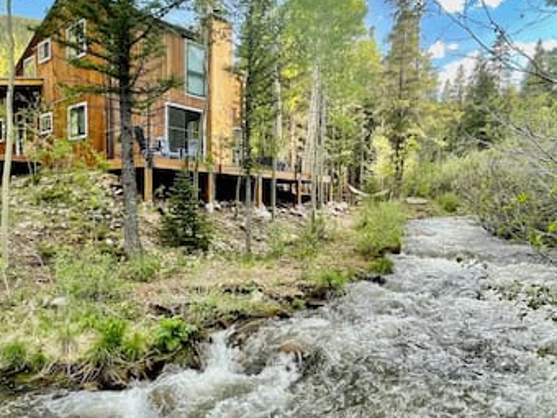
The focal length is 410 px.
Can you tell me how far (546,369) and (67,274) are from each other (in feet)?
24.0

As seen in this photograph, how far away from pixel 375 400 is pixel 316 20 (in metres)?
11.6

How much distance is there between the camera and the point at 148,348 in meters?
5.47

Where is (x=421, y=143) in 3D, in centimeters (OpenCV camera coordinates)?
(936, -418, 2787)

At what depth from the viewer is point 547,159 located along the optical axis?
2352 millimetres

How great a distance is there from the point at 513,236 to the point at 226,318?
432cm

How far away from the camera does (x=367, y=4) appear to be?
51.9 ft

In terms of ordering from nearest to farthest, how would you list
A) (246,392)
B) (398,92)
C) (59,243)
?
(246,392)
(59,243)
(398,92)

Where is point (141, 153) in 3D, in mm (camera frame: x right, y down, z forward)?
(-4272, -1681, 12800)

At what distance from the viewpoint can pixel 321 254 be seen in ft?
37.9

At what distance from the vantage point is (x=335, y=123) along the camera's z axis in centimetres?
2006

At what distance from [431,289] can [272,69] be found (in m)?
6.92

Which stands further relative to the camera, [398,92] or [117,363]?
[398,92]

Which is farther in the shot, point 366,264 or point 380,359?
point 366,264

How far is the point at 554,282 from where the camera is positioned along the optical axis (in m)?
8.67

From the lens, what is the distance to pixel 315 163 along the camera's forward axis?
13.6m

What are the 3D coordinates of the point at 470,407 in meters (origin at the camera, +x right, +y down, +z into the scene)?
(2.13, 2.22, 4.49)

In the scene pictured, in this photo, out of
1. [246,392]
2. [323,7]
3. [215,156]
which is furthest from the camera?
[215,156]

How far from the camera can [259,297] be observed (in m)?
7.50

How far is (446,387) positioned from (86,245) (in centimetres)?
836

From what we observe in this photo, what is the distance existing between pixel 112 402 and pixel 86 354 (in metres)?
0.90

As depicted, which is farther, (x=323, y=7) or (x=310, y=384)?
(x=323, y=7)

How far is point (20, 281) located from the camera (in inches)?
292
